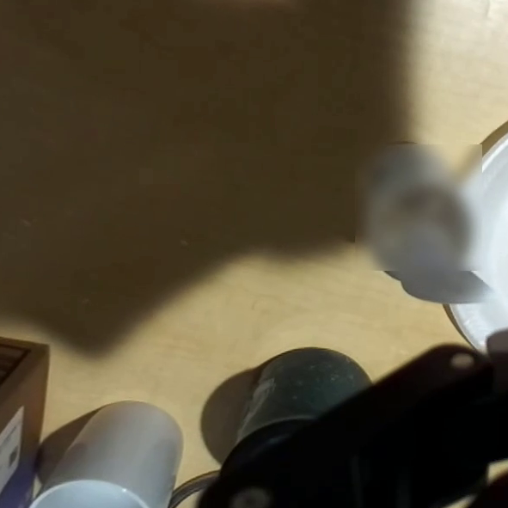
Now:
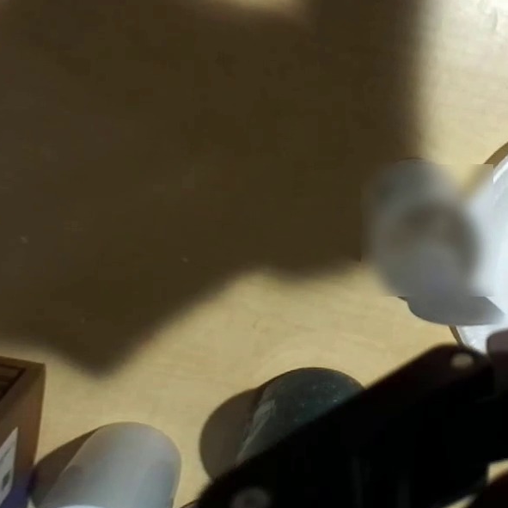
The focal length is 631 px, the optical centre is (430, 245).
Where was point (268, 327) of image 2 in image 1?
[267, 309]
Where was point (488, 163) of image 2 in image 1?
[481, 147]
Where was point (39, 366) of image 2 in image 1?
[44, 347]
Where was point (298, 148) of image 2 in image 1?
[295, 132]
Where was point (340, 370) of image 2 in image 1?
[337, 349]
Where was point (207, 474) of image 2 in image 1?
[209, 451]
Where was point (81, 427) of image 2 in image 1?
[85, 406]
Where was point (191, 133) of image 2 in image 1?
[189, 118]
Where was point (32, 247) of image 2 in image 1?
[34, 231]
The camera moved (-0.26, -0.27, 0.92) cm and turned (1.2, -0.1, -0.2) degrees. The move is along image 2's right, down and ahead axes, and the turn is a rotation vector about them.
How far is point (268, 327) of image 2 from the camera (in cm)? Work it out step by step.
Match in image 1: (267, 309)
Lens distortion: small
With the camera's turn undone = (267, 309) rotated by (-1.2, 0.1, 0.2) degrees = (268, 322)
Disparity in y = 322 - 327 = -5 px, too small to triangulate
Depth: about 43.1 cm
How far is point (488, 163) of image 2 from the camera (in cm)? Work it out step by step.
Match in image 1: (481, 147)
Lens distortion: small
With the camera's turn undone = (481, 147) rotated by (-1.2, 0.1, 0.2) degrees = (482, 161)
Disparity in x = 482 - 488 = -6 px, too small to triangulate
Depth: about 40.7 cm
